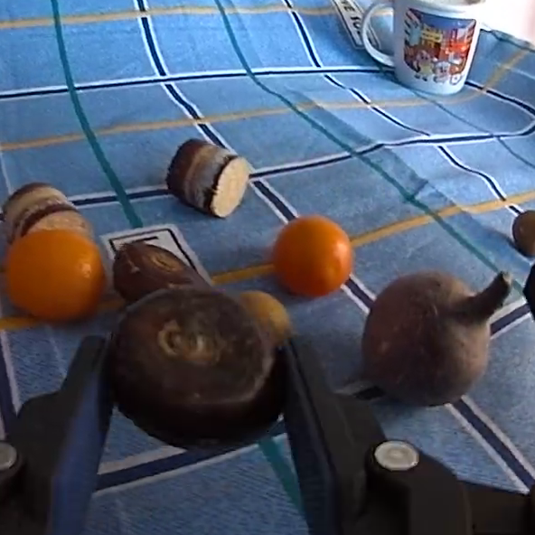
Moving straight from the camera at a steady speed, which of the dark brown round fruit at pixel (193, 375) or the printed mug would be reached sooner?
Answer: the dark brown round fruit
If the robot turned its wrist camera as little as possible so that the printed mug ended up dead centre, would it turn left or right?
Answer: right
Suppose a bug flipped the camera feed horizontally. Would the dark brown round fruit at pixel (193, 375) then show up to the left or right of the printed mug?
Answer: right
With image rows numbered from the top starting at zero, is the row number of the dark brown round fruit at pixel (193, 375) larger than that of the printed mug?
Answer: yes
